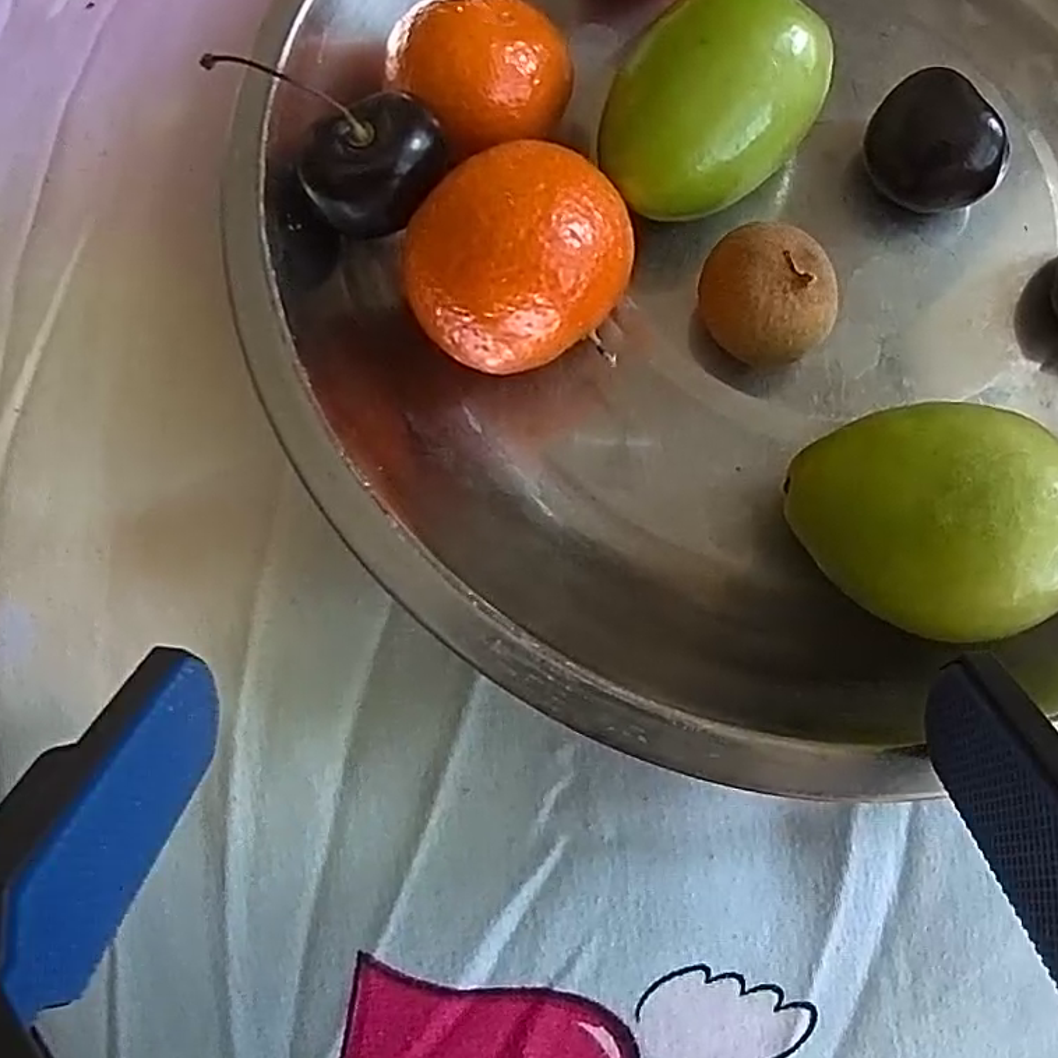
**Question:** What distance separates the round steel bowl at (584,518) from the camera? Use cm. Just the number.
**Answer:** 15.2

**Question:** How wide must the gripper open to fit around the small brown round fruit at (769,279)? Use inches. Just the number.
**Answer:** 1.0

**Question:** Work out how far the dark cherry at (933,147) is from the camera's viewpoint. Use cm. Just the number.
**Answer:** 15.4

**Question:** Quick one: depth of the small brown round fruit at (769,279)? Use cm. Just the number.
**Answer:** 14.7

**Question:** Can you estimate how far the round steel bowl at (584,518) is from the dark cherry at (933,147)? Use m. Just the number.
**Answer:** 0.100

